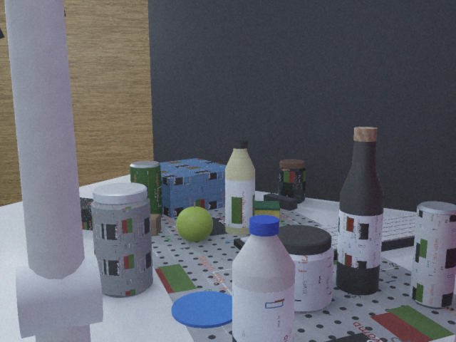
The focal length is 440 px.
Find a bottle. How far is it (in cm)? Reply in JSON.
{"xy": [360, 219], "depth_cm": 60.0}
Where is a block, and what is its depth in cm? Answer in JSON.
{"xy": [283, 201], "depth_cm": 104.1}
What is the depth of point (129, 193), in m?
0.592
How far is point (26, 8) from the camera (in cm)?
34.7
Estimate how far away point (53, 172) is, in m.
0.357
